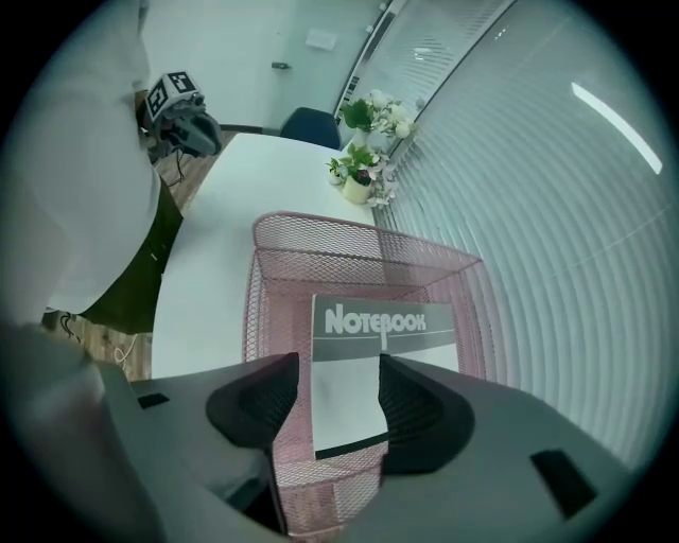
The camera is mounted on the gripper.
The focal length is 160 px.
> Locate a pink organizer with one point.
[319, 239]
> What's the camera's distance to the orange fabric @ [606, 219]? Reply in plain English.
This photo doesn't show any orange fabric.
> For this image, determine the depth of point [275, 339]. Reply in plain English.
Point [275, 339] is at a depth of 24.4 centimetres.
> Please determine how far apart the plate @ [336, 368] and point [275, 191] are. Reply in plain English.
I can't answer that: there isn't a plate in the photo.
